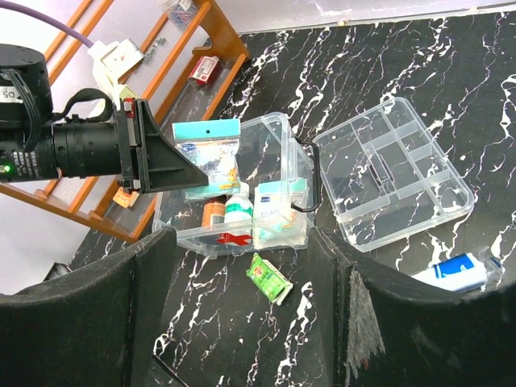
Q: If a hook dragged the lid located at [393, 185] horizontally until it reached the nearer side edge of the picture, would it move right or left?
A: right
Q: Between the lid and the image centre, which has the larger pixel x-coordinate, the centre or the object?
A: the object
